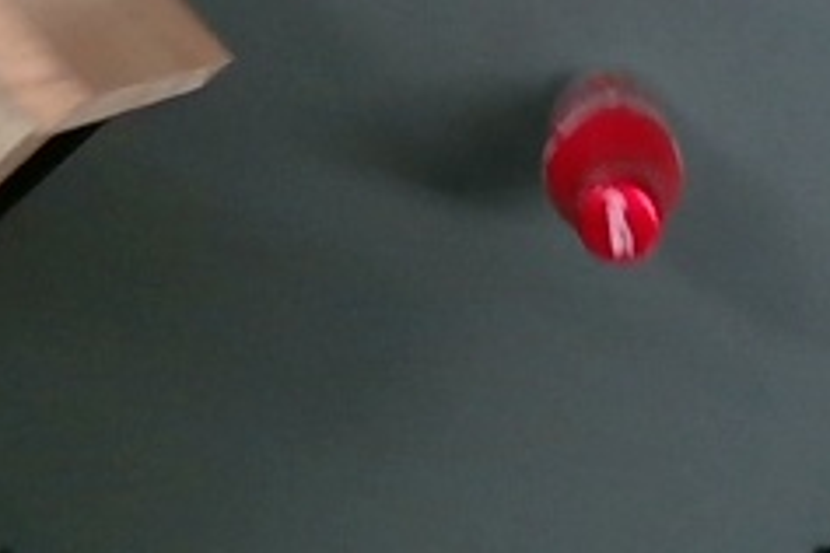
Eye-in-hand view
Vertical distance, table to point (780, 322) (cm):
0.0
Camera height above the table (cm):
61.4
